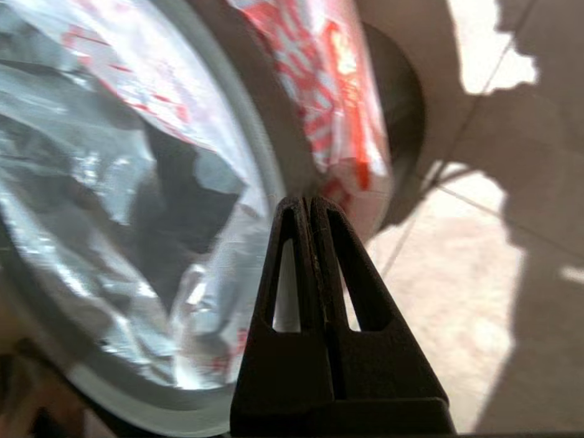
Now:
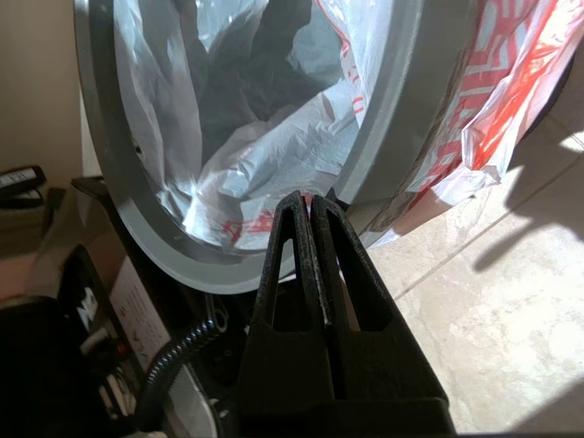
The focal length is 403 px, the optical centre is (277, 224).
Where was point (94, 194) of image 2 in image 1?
[41, 359]
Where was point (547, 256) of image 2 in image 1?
[440, 271]
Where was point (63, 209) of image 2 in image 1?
[14, 377]
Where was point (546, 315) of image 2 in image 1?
[461, 318]
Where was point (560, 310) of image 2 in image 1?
[468, 310]
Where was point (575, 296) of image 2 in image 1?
[474, 296]
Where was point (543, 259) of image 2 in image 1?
[439, 274]
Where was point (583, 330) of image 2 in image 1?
[491, 321]
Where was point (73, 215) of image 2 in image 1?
[26, 381]
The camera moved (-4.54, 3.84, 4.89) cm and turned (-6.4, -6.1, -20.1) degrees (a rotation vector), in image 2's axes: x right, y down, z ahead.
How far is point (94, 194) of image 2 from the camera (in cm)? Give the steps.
Same point in image 1: (41, 359)
Lens distortion: small
Corrected for the turn = (41, 359) rotated by (6.4, 6.1, 20.1) degrees = (77, 231)
Parallax in y = 231 − 194 = 37 px
Pixels from centre = 231 − 224 = 7 px
Depth = (focal length × move down − pixels from centre × move ahead) / parallax = (403 × 3.84 − 7 × 4.89) / 37 = (1547.52 − 34.23) / 37 = 1513.29 / 37 = 40.9 cm
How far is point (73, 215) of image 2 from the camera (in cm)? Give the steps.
Same point in image 1: (26, 381)
Lens distortion: small
Corrected for the turn = (26, 381) rotated by (6.4, 6.1, 20.1) degrees = (59, 245)
Parallax in y = 245 − 215 = 30 px
Pixels from centre = 245 − 224 = 21 px
Depth = (focal length × move down − pixels from centre × move ahead) / parallax = (403 × 3.84 − 21 × 4.89) / 30 = (1547.52 − 102.69) / 30 = 1444.83 / 30 = 48.2 cm
